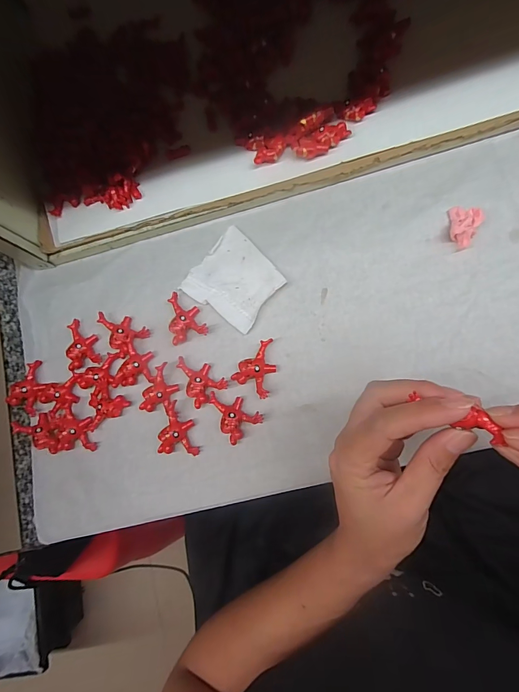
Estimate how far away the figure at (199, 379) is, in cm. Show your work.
Opposite edges: (178, 361), (209, 401)
True span ≈ 4.5 cm
Span in the image = √((209 - 178)² + (401 - 361)²) = 51 px
Focal length ≈ 350 px
Depth = focal length · true span / span in the image = 350 · 4.5 / 51 = 30.9 cm
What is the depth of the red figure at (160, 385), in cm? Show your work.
Opposite edges: (166, 363), (140, 409)
True span ≈ 4.7 cm
Span in the image = √((166 - 140)² + (409 - 363)²) = 53 px
Depth = focal length · true span / span in the image = 350 · 4.7 / 53 = 31.0 cm
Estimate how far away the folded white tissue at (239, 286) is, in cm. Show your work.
Opposite edges: (246, 237), (197, 302)
True span ≈ 7.4 cm
Span in the image = √((246 - 197)² + (302 - 237)²) = 81 px
Depth = focal length · true span / span in the image = 350 · 7.4 / 81 = 32.0 cm
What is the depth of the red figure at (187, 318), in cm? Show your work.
Opposite edges: (170, 296), (186, 339)
True span ≈ 4.2 cm
Span in the image = √((186 - 170)² + (339 - 296)²) = 46 px
Depth = focal length · true span / span in the image = 350 · 4.2 / 46 = 32.0 cm
